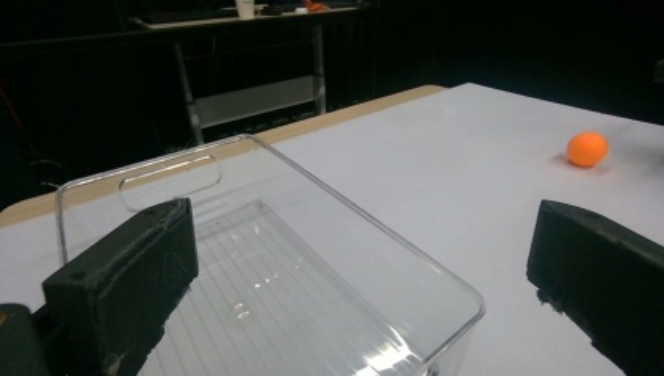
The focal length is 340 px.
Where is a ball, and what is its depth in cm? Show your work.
Position in the image: (588, 148)
Endpoints: (587, 132), (587, 168)
Span in pixels = 168 − 132 = 36 px
Physical span ≈ 4.3 cm
Distance = focal length × physical span ÷ span in pixels = 340 × 4.3 ÷ 36 = 40.6 cm
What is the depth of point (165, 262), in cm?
7.2
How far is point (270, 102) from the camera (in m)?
1.960
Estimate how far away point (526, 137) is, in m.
0.507
